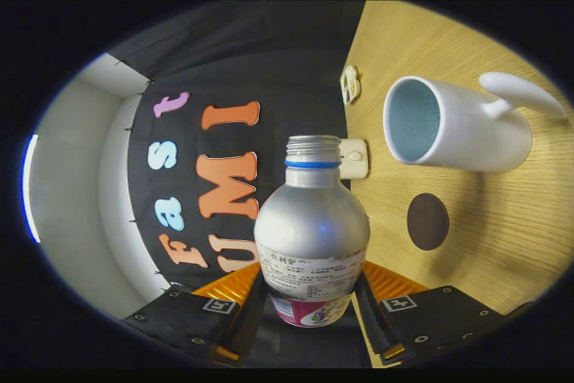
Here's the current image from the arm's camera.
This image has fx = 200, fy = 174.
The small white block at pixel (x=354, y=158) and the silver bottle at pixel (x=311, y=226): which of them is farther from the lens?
small white block
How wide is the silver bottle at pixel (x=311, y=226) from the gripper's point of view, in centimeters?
6.0
